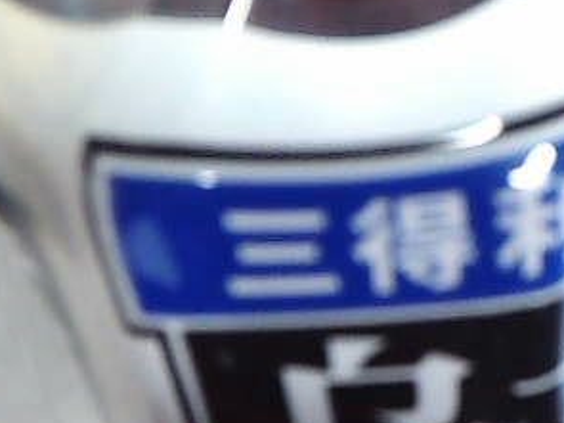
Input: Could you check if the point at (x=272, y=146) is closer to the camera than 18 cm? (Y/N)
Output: Y
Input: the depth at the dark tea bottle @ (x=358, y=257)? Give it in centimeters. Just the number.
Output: 4.8
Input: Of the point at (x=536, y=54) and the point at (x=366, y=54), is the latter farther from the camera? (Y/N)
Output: N
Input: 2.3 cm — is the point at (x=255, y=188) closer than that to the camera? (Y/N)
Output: N
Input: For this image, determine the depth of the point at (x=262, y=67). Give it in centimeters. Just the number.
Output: 9.5
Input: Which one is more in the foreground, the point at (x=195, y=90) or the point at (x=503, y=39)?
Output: point at (x=195, y=90)
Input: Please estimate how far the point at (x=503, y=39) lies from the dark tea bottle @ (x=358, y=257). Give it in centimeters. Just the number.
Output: 22.7
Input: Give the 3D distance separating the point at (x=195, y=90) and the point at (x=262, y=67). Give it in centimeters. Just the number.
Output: 0.8
